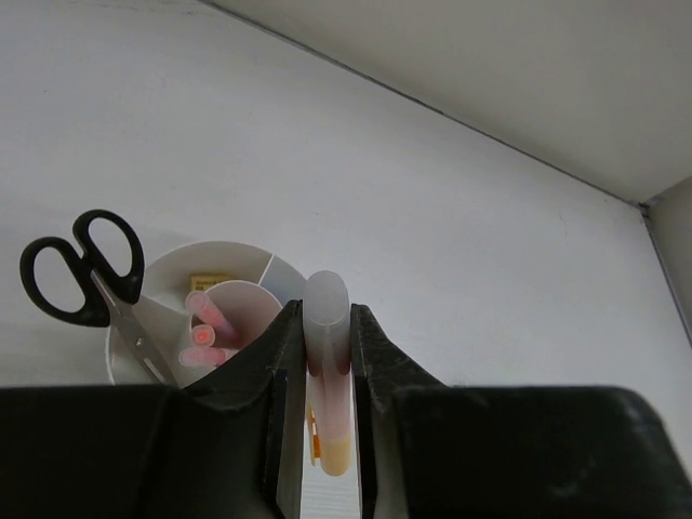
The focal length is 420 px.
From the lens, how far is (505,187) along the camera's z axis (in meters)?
0.68

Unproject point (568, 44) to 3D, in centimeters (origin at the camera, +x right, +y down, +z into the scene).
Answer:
(31.4, -31.6, 59.9)

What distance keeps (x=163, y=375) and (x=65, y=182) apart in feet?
0.70

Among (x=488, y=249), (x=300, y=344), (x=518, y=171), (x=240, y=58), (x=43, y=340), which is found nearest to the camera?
(x=300, y=344)

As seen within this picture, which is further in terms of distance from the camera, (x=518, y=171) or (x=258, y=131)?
(x=518, y=171)

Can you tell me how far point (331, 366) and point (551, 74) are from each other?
686 mm

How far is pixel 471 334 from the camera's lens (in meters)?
0.50

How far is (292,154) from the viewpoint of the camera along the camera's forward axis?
50.2cm

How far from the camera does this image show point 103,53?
0.44 m

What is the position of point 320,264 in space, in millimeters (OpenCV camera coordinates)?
(-30, -2, 451)

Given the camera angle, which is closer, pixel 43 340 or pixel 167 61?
pixel 43 340

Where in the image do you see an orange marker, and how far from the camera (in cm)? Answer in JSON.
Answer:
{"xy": [327, 373], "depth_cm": 12.4}

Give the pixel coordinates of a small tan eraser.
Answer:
(208, 281)

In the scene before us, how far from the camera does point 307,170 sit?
50.2cm

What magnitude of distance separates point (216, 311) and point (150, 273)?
0.199 ft

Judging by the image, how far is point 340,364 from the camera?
0.12 m

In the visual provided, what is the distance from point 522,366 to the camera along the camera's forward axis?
0.52 meters

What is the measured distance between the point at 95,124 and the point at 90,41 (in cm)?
11.3

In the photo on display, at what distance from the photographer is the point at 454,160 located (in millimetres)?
647
